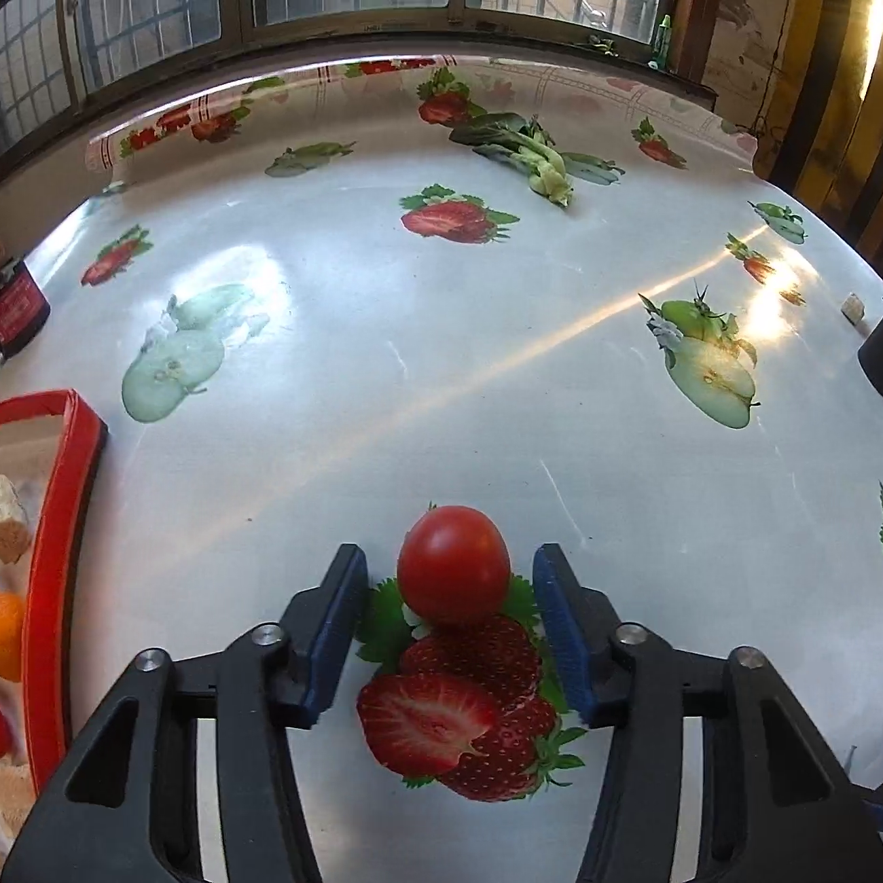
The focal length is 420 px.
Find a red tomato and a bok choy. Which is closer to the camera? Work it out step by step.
Red tomato: at (454, 564), depth ~ 10.3 cm
Bok choy: at (538, 160), depth ~ 26.6 cm
Depths: 10.3 < 26.6
Answer: red tomato
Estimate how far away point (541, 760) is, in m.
0.10
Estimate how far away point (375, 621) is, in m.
0.12
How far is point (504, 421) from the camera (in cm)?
15.8
